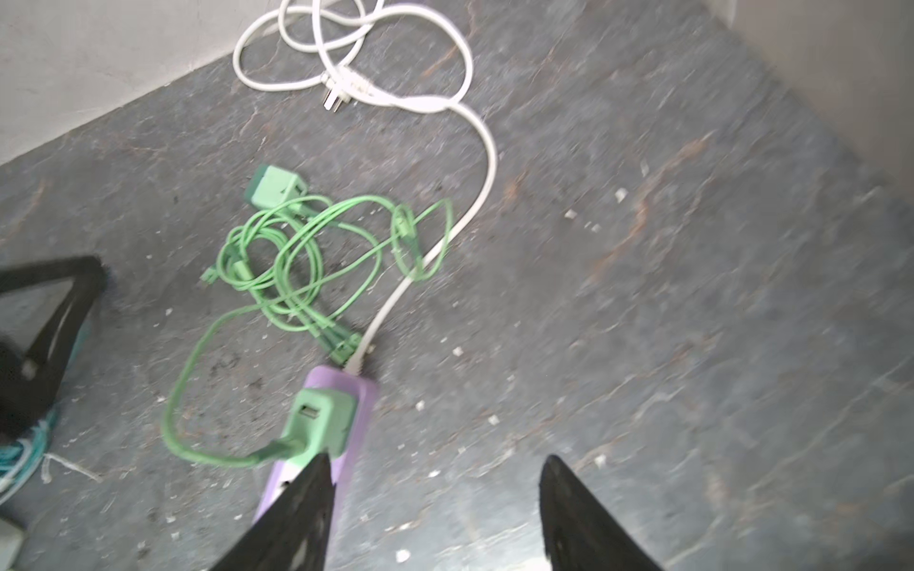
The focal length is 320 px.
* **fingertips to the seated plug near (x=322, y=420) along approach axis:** 77 mm
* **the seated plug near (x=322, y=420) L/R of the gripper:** Left
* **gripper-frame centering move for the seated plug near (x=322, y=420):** Left by 67 mm; down by 67 mm
